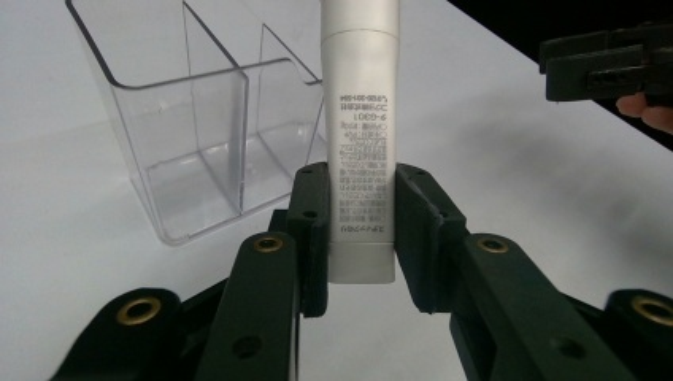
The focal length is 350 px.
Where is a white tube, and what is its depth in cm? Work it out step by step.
Position in the image: (361, 143)
Edges: (327, 142), (394, 142)
Size in the image = 394 - 327 = 67 px
Real size ≈ 1.8 cm
Distance = focal length × real size / size in the image = 350 × 1.8 / 67 = 9.4 cm
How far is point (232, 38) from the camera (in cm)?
30.9
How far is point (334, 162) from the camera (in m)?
0.093
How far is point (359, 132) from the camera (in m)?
0.091
